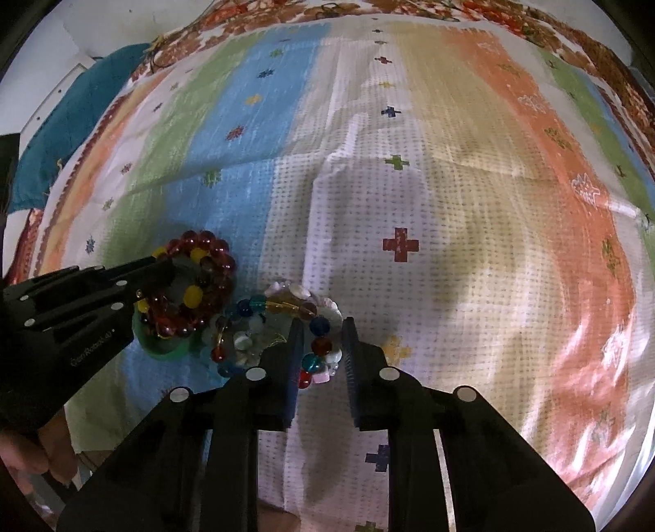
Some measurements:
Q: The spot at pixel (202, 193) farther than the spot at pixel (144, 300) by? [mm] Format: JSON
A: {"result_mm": 28}
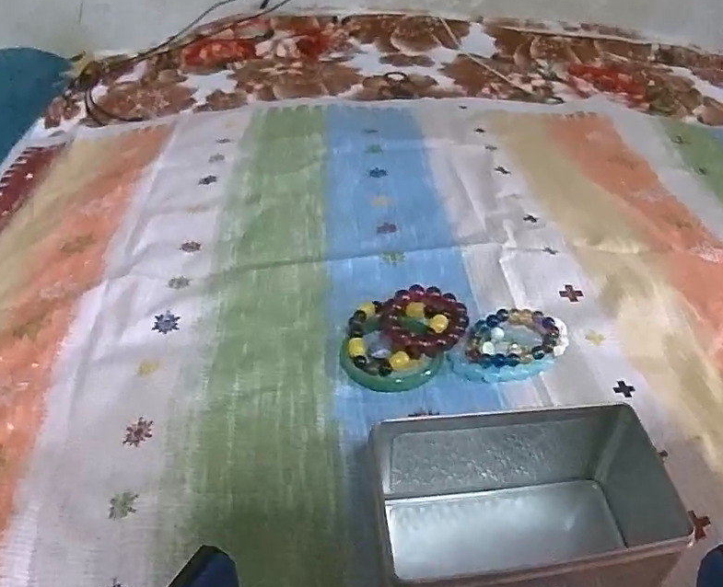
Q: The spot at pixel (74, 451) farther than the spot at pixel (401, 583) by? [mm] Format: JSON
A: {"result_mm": 129}
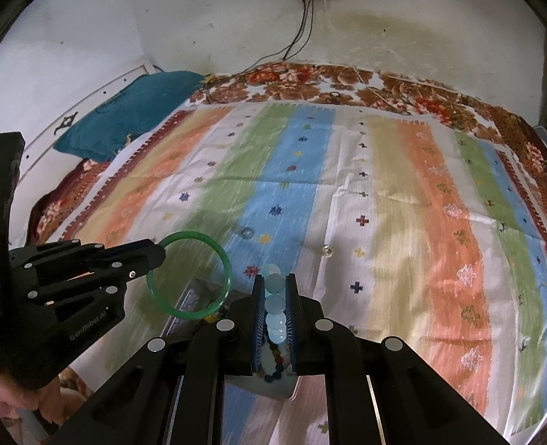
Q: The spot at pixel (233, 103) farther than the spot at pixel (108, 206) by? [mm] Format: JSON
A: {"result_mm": 284}
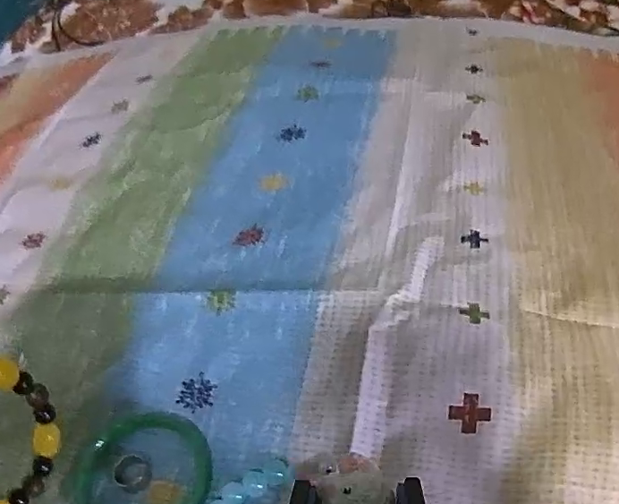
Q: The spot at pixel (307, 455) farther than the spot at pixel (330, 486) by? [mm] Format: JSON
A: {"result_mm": 125}
